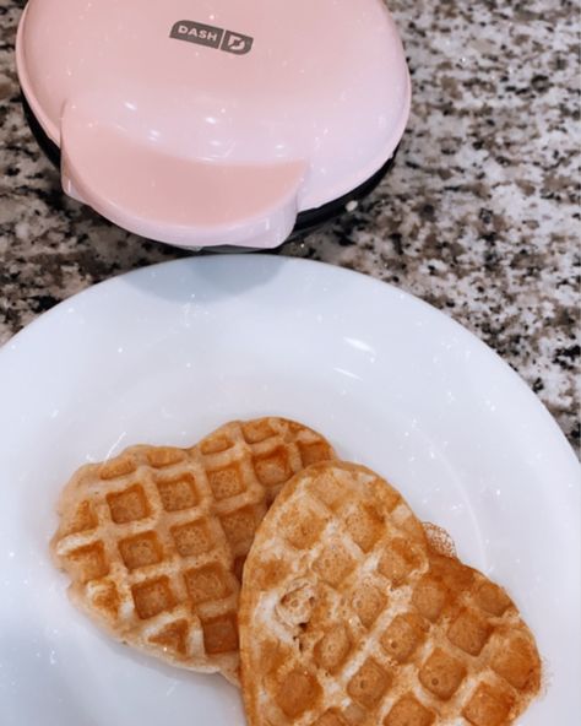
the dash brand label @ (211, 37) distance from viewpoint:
0.396 m
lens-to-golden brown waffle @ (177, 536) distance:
0.426 m
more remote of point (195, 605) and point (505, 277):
Point (505, 277)
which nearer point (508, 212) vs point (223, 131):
Point (223, 131)
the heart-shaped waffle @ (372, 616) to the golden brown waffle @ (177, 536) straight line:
0.068 m
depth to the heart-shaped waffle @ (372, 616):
0.415 m
